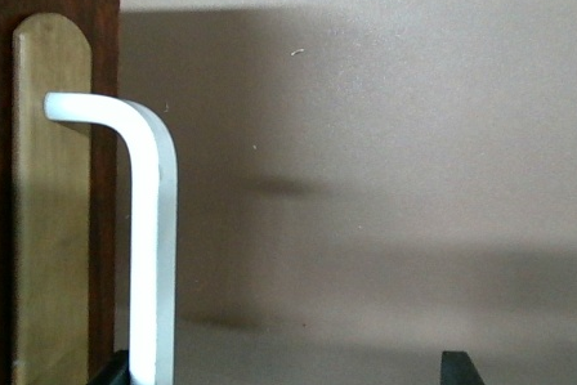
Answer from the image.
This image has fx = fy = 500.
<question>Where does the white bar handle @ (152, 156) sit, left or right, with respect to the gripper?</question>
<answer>left</answer>
